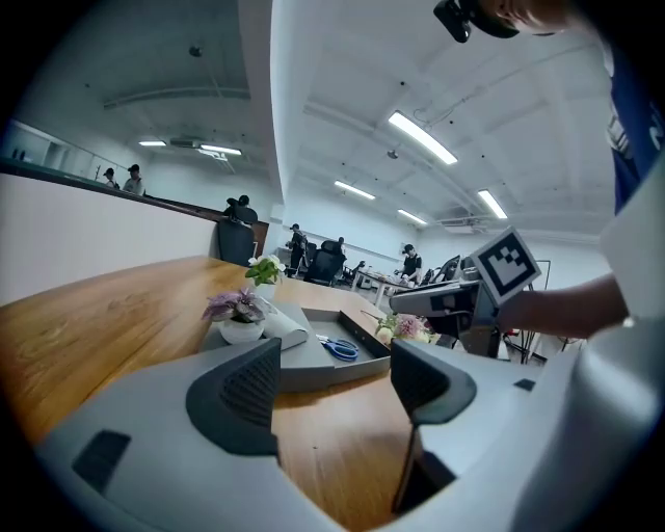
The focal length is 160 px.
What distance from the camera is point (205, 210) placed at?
3726 mm

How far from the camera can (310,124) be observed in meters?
2.591

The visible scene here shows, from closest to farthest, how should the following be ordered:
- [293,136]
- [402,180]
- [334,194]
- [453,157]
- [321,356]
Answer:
[321,356], [453,157], [293,136], [402,180], [334,194]

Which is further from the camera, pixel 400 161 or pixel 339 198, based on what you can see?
pixel 339 198

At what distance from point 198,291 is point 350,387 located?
453 mm

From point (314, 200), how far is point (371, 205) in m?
2.034

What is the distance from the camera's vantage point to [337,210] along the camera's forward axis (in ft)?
16.783

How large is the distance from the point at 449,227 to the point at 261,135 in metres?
5.616

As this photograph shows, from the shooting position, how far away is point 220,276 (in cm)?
53.6

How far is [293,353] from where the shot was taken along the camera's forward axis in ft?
0.678

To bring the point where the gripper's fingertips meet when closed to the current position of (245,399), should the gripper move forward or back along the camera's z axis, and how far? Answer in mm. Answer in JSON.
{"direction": "back", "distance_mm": 61}

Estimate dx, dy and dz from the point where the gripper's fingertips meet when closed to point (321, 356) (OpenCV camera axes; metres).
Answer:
(-0.028, 0.087, 0.110)

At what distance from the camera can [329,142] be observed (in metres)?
3.090

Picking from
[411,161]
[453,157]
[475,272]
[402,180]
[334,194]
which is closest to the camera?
[475,272]

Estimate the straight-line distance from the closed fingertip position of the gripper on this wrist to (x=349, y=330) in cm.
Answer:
34.6

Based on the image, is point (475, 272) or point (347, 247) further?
point (347, 247)

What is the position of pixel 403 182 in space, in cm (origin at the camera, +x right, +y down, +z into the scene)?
(191.7, -231.6, 388.8)

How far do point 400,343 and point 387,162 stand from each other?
4284 mm

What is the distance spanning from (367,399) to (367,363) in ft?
0.204

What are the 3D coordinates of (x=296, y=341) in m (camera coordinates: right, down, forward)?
(-0.060, 0.119, 0.228)

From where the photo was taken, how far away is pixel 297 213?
15.760ft

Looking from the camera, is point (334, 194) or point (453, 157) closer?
point (453, 157)

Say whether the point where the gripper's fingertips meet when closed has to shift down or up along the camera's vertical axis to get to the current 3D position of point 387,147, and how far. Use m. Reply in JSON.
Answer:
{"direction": "up", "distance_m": 2.409}

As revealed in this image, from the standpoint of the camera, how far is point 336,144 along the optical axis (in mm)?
3124

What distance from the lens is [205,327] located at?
0.790 ft

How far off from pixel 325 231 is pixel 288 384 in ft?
16.671

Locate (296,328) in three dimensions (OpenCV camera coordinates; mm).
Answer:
(-57, 96, 223)
